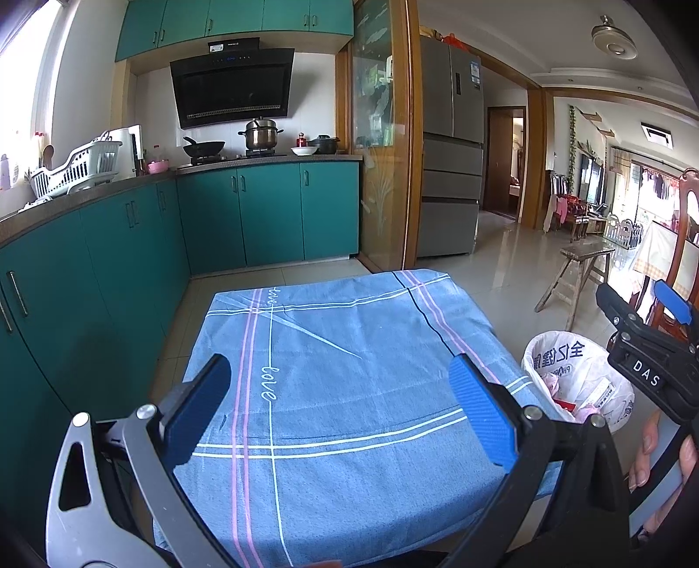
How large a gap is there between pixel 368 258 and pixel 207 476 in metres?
1.824

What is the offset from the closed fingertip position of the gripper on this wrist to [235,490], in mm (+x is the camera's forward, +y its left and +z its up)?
(70, 107, -184)

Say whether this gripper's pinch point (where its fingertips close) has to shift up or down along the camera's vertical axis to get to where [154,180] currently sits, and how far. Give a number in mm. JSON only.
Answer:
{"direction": "up", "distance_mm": 547}

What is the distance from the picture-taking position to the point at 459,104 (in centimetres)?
159.4

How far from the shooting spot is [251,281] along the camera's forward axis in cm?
175.8

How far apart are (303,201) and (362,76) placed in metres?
1.059

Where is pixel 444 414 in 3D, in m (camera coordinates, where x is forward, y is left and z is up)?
(0.294, -0.136, -0.171)

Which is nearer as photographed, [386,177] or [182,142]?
[386,177]

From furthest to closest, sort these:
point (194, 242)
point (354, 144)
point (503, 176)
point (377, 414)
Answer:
point (503, 176) > point (354, 144) > point (194, 242) > point (377, 414)

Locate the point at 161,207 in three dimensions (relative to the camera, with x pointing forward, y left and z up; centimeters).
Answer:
(119.3, 95.9, 39.9)

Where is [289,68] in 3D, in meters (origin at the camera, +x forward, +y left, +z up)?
(1.503, 0.358, 1.564)

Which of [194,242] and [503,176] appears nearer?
[194,242]

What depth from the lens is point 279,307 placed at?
53.3 cm

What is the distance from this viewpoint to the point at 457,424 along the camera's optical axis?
277 millimetres

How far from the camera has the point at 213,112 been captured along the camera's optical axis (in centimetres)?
163.5

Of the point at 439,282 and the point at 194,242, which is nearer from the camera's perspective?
the point at 439,282

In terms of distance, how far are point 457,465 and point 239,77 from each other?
227.0 cm

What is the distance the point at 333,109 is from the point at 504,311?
2.071 metres

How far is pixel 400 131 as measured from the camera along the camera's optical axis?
4.171 feet

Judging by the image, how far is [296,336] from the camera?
0.454m

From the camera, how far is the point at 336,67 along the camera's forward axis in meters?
1.820

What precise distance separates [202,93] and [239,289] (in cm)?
152.7

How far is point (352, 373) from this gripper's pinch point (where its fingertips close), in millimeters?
263

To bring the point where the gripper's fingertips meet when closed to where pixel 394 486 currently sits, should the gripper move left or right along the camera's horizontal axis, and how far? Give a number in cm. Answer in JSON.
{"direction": "right", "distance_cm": 5.8}

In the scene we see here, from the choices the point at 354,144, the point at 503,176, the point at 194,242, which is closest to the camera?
the point at 194,242

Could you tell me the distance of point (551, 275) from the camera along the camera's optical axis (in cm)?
185.0

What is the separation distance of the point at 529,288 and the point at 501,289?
295 millimetres
